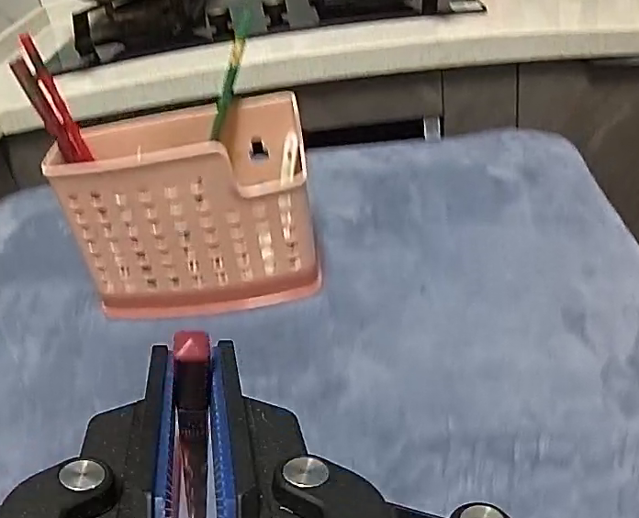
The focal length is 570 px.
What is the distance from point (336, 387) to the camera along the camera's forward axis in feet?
1.258

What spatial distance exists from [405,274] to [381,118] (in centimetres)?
41.0

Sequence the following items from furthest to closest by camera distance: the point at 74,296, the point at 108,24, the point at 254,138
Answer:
the point at 108,24 > the point at 74,296 > the point at 254,138

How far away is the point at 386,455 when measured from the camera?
1.111ft

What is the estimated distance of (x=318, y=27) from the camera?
81.7 cm

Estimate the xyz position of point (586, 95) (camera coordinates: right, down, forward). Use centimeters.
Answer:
(42.8, -24.0, 79.6)

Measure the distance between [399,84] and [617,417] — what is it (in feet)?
1.877

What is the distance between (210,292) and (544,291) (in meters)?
0.266

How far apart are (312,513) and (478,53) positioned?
0.770 m

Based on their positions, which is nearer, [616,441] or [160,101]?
[616,441]

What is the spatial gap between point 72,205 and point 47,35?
3.134 feet

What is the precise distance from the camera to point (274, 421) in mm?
98

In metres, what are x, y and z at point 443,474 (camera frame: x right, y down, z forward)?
(0.080, 0.129, 0.323)

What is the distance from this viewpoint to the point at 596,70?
769 millimetres

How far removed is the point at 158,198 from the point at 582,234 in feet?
1.186

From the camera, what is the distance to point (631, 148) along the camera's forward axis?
2.806 feet

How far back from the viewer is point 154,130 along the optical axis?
41.5cm

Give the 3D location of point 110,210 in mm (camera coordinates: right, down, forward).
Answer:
(-150, -35, 390)

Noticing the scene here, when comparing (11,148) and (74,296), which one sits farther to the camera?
(11,148)

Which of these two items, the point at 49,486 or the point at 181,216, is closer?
the point at 49,486

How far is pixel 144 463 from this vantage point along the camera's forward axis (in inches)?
3.22

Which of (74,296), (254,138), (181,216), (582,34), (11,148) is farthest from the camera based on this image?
(11,148)

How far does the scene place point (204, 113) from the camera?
41.0cm
